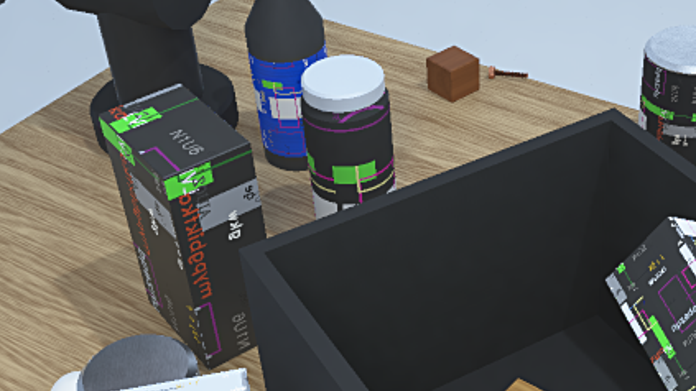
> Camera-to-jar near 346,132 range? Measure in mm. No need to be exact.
~820 millimeters
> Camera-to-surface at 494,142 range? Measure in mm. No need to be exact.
~996 millimeters
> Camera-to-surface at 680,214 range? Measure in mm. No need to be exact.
~669 millimeters
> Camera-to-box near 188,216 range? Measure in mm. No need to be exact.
~723 millimeters
